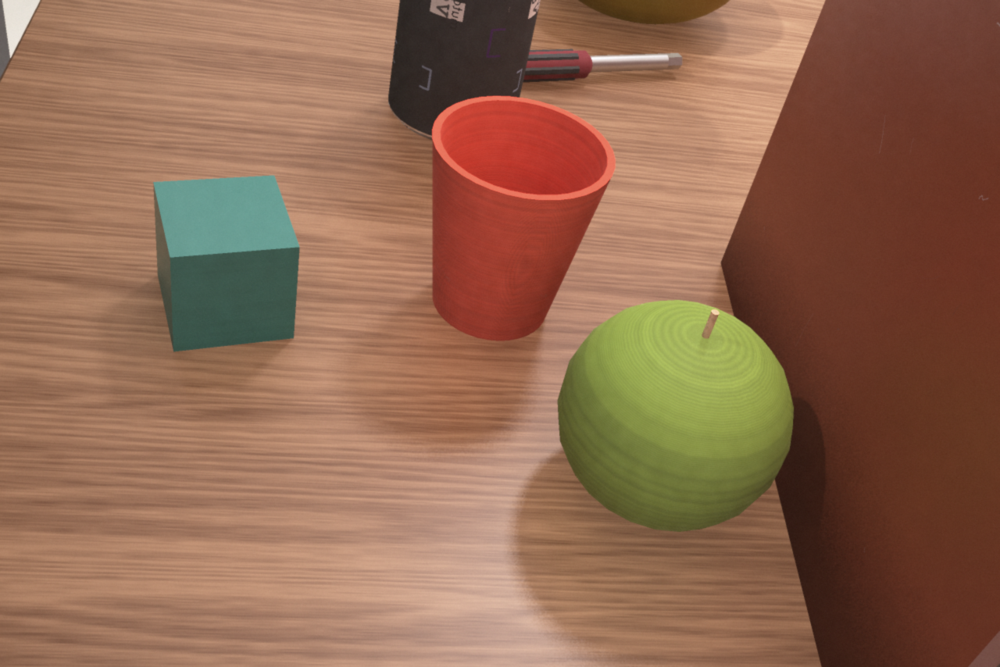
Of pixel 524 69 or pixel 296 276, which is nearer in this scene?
pixel 296 276

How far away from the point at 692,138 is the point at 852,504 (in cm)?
29.2

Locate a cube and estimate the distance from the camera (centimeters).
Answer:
[226,261], 37.4 centimeters

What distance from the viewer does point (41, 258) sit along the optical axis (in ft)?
1.374

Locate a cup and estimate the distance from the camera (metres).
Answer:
(502, 230), 0.383 metres

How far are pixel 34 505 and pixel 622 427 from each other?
185 mm

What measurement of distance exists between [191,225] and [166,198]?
18mm

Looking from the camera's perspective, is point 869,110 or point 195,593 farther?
point 869,110

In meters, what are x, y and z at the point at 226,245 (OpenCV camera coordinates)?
(-0.096, -0.031, 0.374)

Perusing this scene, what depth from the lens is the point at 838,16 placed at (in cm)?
39.7

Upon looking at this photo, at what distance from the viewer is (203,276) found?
0.375 metres

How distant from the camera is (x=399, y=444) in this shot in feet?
1.247

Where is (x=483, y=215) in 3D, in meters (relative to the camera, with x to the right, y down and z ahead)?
(-0.006, -0.042, 0.381)

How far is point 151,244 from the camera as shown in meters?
0.436

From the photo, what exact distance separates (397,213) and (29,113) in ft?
0.576

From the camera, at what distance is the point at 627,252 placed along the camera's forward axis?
49.1cm

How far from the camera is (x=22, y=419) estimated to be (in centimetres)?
35.9

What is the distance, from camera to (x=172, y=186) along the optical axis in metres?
0.394

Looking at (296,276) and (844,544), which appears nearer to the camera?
(844,544)
